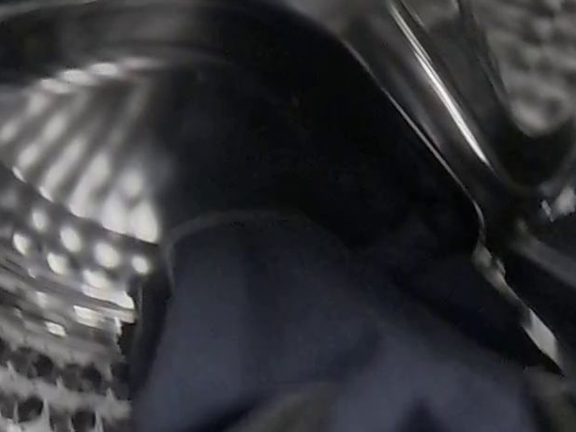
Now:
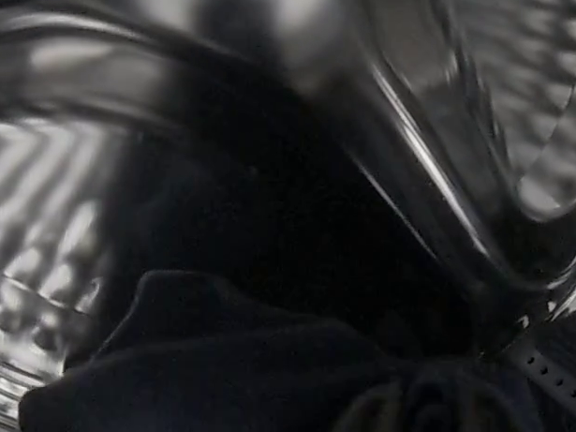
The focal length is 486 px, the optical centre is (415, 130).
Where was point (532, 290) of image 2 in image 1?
[528, 194]
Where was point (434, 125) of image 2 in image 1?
[442, 56]
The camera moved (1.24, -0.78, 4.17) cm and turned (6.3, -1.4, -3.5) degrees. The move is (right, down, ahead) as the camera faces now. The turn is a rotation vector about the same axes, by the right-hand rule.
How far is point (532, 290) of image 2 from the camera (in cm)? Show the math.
In image 1: (528, 194)
Lens distortion: too large to triangulate
Depth by eye ≈ 26.4 cm
